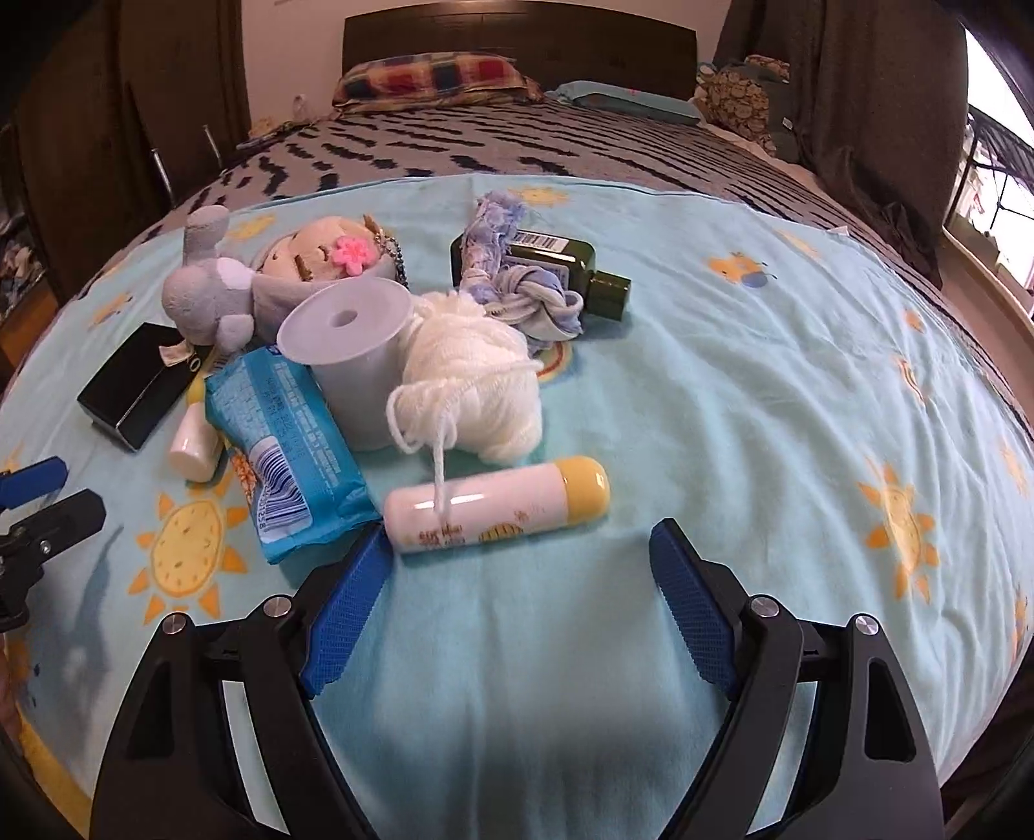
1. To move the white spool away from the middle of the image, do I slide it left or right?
left
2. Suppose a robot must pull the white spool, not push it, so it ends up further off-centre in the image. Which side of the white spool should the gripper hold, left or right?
left
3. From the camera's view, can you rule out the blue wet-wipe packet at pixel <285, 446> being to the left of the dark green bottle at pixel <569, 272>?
no
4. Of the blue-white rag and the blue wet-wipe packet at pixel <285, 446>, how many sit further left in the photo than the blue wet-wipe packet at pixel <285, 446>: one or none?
none
